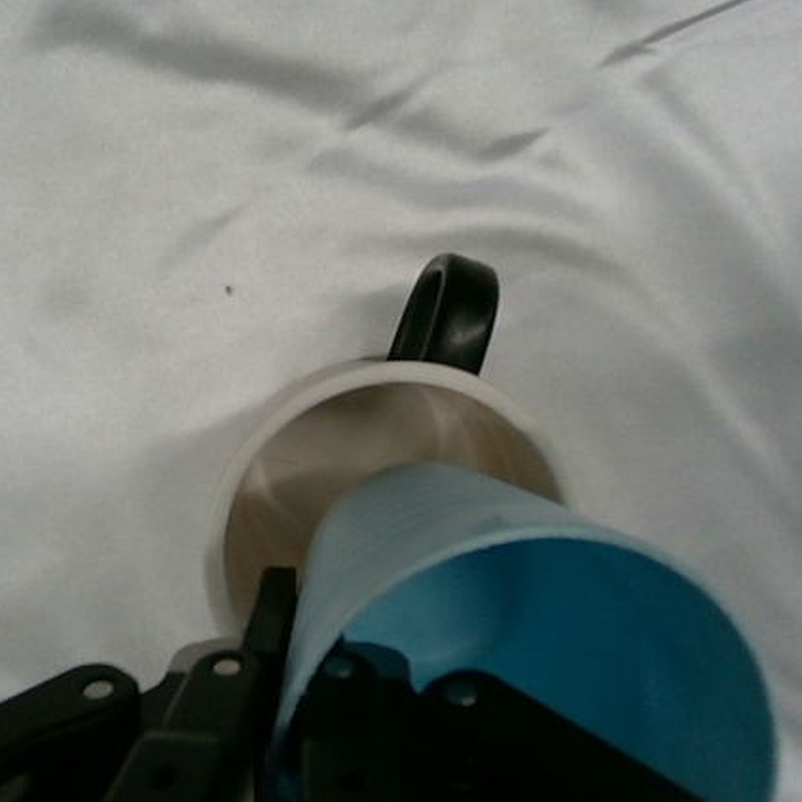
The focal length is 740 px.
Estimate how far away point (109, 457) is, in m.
0.256
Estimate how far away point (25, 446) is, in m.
0.254
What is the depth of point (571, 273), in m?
0.265
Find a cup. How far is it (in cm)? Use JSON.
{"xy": [402, 554], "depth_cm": 12.2}
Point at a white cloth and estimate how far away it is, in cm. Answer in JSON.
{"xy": [99, 165], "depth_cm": 25.0}
